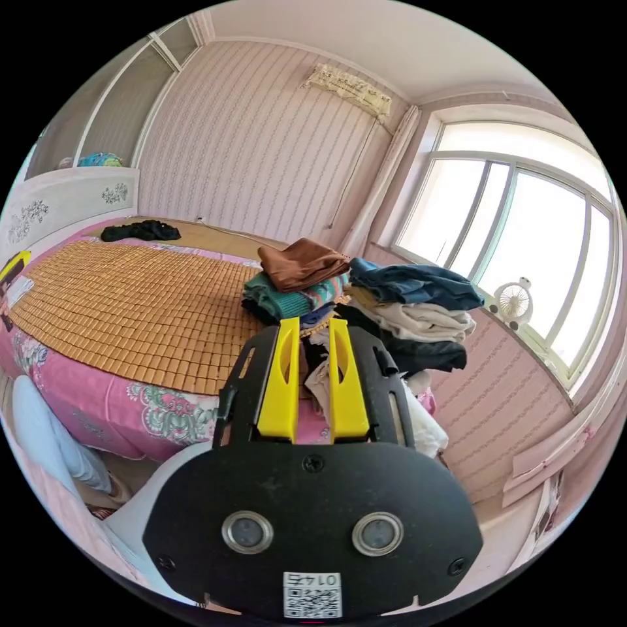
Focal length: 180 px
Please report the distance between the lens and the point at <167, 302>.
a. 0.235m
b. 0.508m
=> b
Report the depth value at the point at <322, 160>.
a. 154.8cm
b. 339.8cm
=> a
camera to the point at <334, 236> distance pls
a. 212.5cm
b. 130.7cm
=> a
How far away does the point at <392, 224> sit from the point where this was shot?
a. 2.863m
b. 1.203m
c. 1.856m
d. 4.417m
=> c
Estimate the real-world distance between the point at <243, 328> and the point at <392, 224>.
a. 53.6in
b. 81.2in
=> b
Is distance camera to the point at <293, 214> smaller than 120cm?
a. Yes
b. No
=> b
